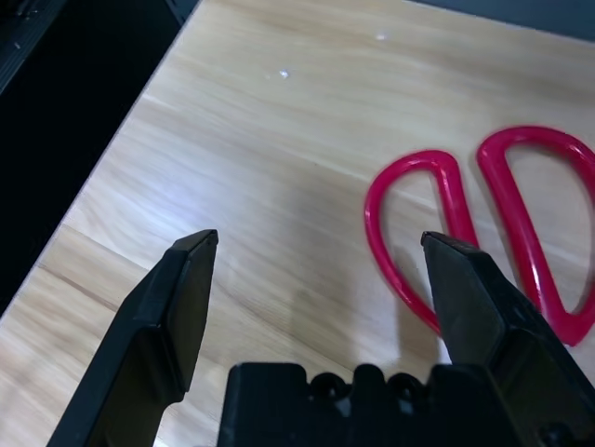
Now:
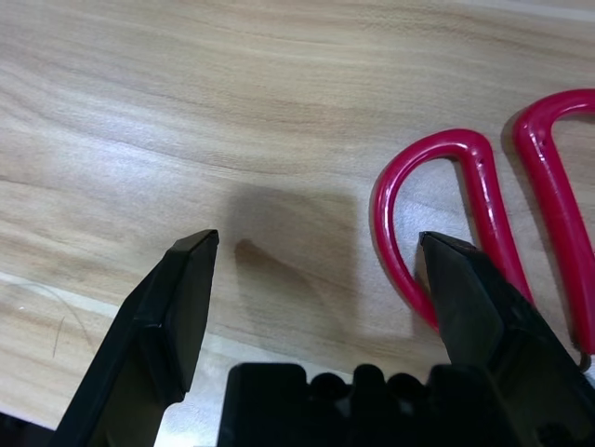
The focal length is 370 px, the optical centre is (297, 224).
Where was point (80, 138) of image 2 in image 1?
[258, 323]
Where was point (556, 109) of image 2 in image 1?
moved
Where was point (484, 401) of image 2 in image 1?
on the gripper
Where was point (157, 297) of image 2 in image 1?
on the gripper
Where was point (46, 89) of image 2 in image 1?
[235, 267]
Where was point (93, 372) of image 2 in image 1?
on the gripper
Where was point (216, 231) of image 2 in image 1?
on the gripper
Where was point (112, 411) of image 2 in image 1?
on the gripper
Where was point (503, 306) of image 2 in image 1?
on the gripper
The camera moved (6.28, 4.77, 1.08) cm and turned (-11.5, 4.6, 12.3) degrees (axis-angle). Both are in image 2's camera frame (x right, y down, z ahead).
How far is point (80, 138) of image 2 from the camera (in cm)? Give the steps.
Match in image 1: (258, 323)
Lens distortion: small
Without the rotation = (258, 323) rotated by (11.5, -4.6, -12.3) degrees = (243, 257)
Parallax in x = 243 - 80 = 163 px
Pixels from centre = 243 - 297 = -54 px
Depth = (focal length · move right - pixels from centre · move ahead) / parallax = (370 · 6.28 - (-54) · 1.08) / 163 = (2323.6 - (-58.32)) / 163 = 2381.92 / 163 = 14.6 cm
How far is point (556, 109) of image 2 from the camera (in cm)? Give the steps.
Match in image 1: it moved, so can't triangulate
Depth ≈ 11.6 cm
